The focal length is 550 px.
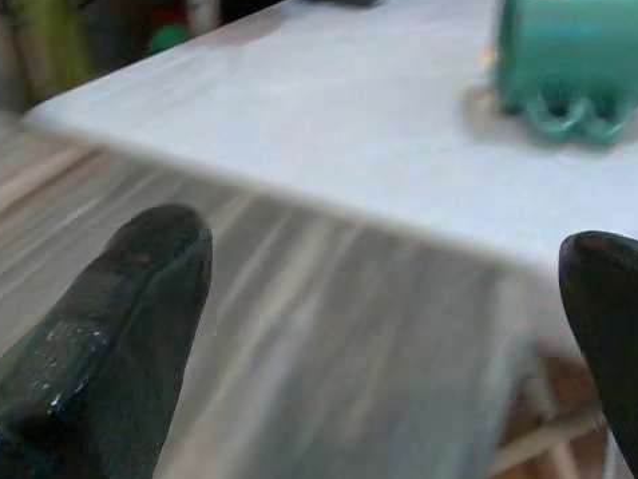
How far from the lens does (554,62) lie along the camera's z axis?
0.287 meters

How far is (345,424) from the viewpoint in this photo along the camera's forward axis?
171mm

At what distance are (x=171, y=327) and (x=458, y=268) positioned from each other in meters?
0.167

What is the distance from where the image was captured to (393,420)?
0.561 feet

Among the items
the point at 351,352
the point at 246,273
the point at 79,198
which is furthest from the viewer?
the point at 79,198

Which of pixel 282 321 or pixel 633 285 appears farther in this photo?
pixel 282 321

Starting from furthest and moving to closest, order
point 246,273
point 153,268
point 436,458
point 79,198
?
1. point 79,198
2. point 246,273
3. point 436,458
4. point 153,268

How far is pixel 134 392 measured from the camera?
6.8 cm

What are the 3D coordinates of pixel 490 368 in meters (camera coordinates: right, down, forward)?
(0.059, 0.044, 0.185)

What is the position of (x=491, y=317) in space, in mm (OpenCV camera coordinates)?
(65, 29, 204)

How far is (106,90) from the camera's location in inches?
16.21

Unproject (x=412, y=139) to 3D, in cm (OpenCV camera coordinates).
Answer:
(5.7, -6.0, 32.2)

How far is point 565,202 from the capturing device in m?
0.260

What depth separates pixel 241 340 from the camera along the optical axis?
19.9 cm

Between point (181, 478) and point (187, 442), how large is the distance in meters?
0.011

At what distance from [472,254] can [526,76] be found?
0.121 meters

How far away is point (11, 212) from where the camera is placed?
0.897ft

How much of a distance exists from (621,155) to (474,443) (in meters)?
0.209

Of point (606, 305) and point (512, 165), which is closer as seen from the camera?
point (606, 305)

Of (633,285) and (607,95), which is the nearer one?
(633,285)

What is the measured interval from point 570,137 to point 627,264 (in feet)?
0.839

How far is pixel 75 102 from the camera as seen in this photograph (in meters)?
0.399

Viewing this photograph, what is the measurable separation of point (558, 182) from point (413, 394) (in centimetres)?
15.6
